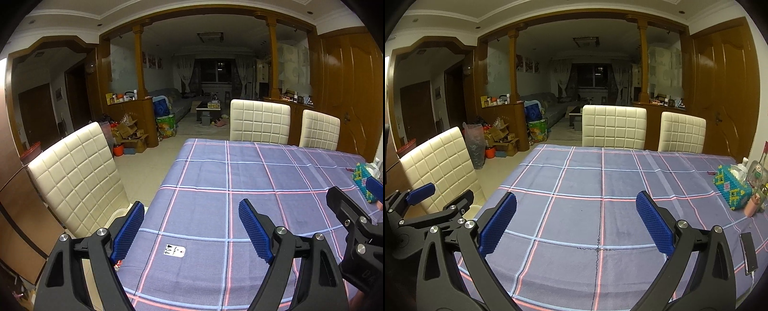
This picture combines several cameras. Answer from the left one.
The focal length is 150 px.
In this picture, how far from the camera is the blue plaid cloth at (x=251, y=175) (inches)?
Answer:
~19.2 in.
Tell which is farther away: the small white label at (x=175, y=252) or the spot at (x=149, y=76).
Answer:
The spot at (x=149, y=76).
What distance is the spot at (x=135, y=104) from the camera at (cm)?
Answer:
~217.0 cm.
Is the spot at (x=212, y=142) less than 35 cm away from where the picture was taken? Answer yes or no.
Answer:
No.
